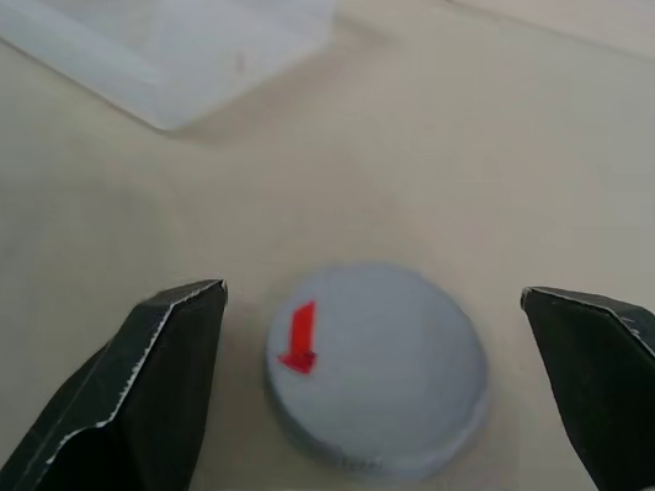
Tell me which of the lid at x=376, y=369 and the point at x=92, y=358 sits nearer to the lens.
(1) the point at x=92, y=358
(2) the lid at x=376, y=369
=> 1
